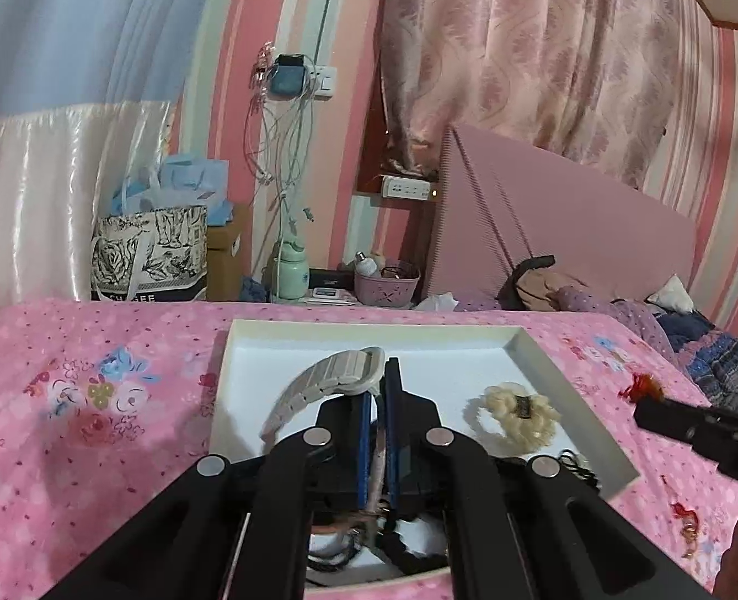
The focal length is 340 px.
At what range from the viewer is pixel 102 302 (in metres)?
0.323

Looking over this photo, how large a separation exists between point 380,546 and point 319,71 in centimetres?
97.3

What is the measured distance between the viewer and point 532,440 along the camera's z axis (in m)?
0.255

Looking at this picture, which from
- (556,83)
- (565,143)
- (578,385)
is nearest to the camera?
(578,385)

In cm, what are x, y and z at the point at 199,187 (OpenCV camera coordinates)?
(-44.4, -28.7, 77.7)

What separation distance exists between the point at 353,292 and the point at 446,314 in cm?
64.8

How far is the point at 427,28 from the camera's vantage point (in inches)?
28.55

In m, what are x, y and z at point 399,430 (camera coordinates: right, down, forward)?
(0.008, 0.034, 0.085)

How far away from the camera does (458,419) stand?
28.9 centimetres

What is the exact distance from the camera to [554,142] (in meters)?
1.003

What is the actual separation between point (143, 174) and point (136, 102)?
0.814 feet

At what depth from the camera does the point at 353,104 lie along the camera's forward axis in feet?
2.752

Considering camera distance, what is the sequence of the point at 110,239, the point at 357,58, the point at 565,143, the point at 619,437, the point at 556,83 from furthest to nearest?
the point at 565,143, the point at 556,83, the point at 357,58, the point at 110,239, the point at 619,437

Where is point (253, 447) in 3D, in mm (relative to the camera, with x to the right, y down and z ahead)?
(-86, 110, 227)

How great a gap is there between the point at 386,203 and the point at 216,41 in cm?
71.6

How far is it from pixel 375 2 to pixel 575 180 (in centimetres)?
91.7

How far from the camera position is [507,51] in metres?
0.793

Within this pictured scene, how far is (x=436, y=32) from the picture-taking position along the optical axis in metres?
0.733

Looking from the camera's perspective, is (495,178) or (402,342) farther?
(495,178)

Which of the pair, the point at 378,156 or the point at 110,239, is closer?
the point at 110,239

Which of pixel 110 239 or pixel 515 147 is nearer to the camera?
pixel 110 239

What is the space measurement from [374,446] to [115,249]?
0.594 m

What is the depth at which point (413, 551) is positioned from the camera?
17.3 cm
